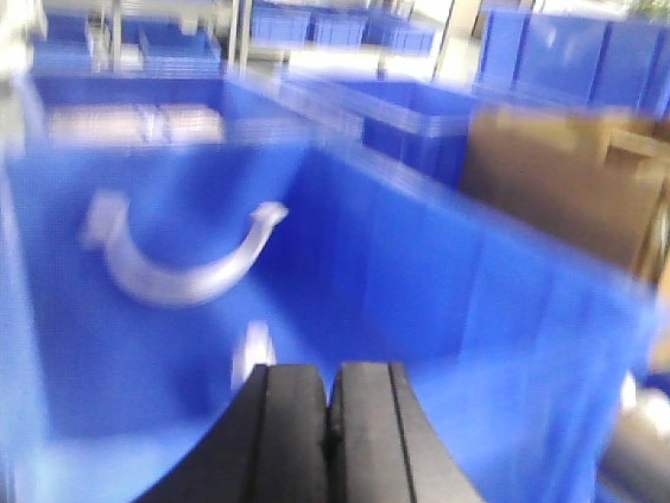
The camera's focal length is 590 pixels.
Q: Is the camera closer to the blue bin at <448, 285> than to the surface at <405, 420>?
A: No.
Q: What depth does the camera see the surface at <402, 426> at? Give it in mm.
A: ~93mm.
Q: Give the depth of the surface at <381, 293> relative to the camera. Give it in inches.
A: ~22.1in.
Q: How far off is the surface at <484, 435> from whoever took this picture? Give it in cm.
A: ~27.4cm.
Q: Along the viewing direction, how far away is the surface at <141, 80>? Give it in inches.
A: ~36.4in.
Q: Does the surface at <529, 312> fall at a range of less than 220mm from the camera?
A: No.
